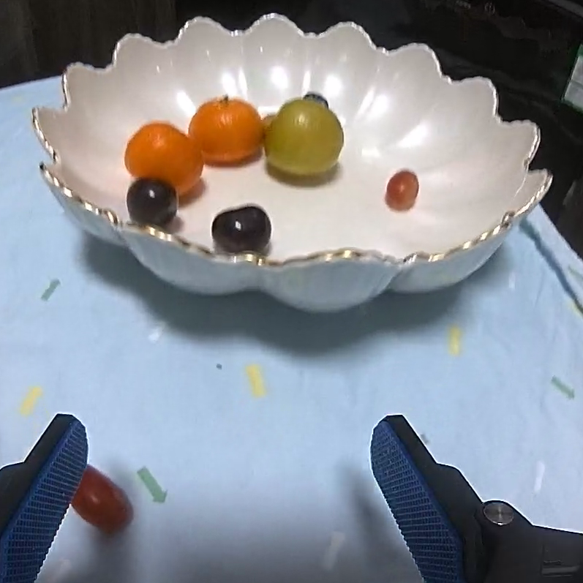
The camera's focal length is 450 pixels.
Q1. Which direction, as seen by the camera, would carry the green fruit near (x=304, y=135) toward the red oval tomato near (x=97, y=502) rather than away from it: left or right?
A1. Left.

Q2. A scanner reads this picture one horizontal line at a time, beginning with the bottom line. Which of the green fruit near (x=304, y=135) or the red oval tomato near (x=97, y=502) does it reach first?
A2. The red oval tomato.

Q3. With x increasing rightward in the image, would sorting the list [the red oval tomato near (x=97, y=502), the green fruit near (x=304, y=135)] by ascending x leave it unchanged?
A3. Yes.

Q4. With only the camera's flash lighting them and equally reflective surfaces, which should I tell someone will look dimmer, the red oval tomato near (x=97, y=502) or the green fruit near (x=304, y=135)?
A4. The green fruit.

